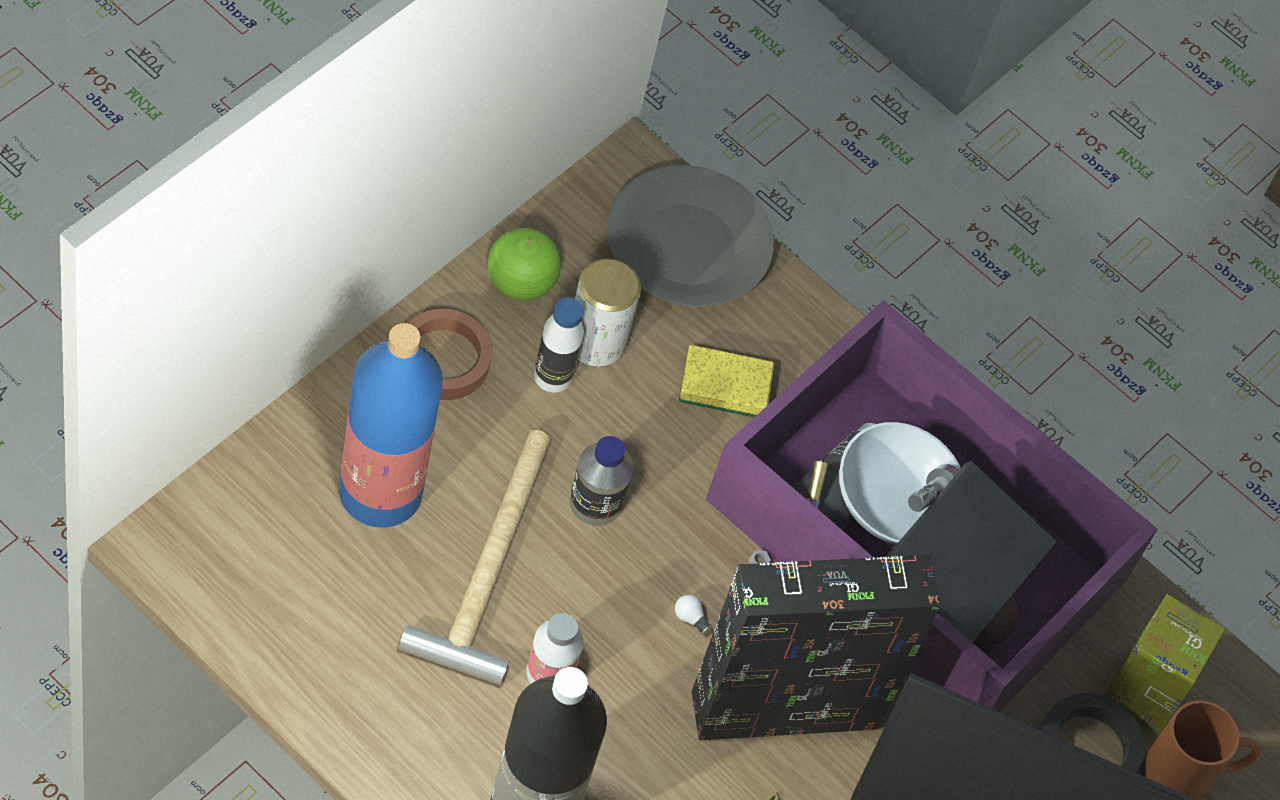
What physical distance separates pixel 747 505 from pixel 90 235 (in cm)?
85.2

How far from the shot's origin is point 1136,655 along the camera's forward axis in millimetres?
3206

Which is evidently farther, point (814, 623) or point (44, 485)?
point (44, 485)

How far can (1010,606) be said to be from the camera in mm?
3274

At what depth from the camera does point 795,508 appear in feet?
10.611

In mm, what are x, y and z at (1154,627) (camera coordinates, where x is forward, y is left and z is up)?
(3209, -523, -231)

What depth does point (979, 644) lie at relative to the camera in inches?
129.30

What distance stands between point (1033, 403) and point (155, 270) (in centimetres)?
186.0

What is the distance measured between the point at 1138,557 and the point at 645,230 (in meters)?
0.658

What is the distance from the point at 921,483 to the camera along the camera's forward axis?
10.937 ft

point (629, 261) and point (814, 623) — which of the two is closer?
point (814, 623)

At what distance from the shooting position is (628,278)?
3.339 m

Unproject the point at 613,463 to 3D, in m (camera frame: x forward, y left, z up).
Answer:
(3.236, 0.027, -0.065)

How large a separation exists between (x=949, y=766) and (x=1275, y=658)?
1.312 m

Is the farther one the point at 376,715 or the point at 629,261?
the point at 629,261

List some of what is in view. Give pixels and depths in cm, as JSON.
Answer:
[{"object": "bottle", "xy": [555, 647], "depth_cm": 314.5}]

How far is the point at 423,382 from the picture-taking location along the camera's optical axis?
3.079 m

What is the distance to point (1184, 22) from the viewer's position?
484.3 centimetres
